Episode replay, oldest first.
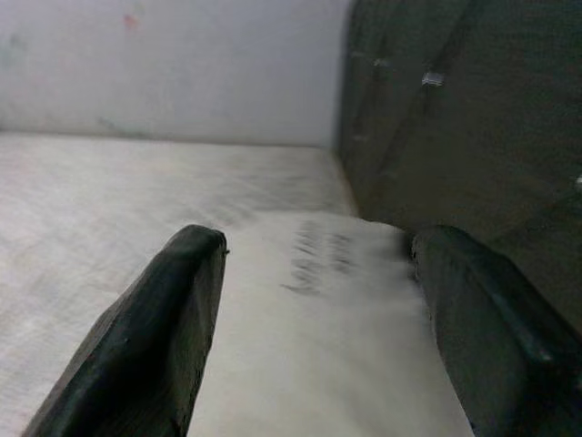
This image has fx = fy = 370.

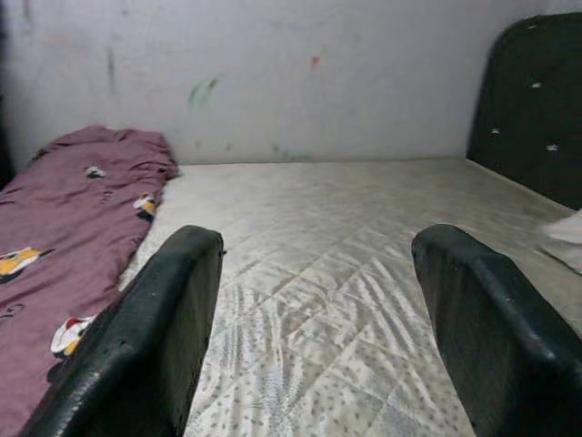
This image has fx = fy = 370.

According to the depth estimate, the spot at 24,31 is 1.163m from the camera.
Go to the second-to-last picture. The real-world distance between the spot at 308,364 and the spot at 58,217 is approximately 0.760m.
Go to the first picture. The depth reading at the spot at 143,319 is 0.061m.
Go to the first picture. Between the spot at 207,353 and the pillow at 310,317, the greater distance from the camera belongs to the pillow at 310,317.
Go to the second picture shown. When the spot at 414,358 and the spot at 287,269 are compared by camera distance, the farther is the spot at 287,269.
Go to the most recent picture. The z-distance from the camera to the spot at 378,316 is 0.665m.
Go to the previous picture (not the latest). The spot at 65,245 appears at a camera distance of 0.723m.
